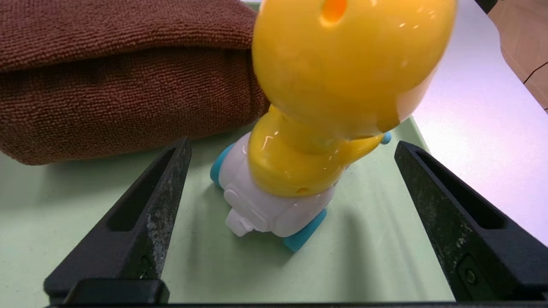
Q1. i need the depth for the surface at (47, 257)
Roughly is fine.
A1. It's about 0.12 m away.

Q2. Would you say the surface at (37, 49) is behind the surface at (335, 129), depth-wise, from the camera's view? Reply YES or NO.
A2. YES

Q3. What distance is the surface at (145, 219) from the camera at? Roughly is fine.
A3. Approximately 0.08 m.

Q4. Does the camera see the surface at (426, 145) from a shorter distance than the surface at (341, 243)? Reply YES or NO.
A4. NO

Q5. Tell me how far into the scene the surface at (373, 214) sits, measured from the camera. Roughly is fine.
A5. It's 0.15 m away.

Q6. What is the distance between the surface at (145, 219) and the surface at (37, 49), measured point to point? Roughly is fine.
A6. Estimated: 0.07 m.

